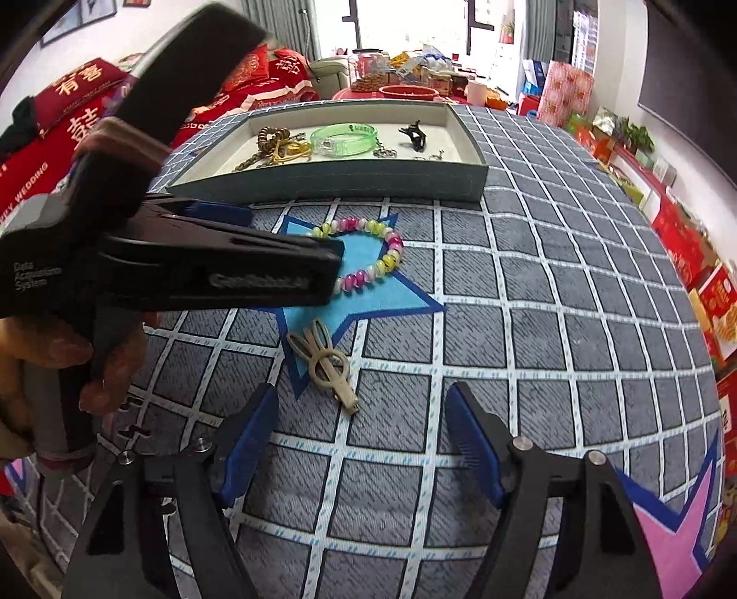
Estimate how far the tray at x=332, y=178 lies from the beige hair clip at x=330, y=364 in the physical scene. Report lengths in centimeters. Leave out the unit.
14.4
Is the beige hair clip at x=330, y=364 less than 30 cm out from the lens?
yes
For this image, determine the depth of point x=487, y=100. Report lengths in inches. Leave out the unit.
29.2
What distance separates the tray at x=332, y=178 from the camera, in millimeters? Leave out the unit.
197
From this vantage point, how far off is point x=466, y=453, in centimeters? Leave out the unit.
8.8
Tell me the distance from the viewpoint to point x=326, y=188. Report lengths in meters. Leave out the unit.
0.206
